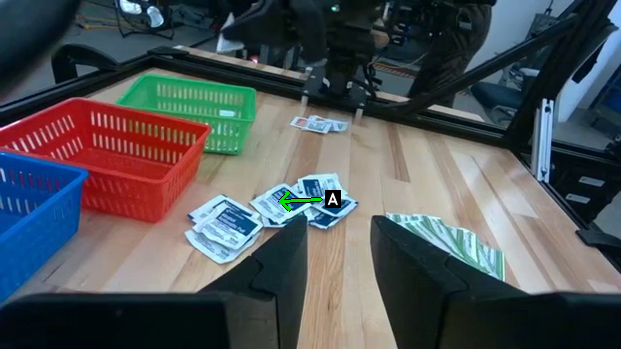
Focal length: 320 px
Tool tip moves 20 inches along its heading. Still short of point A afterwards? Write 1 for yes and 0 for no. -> 0
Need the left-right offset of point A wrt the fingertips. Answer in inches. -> Left 1.8 inches
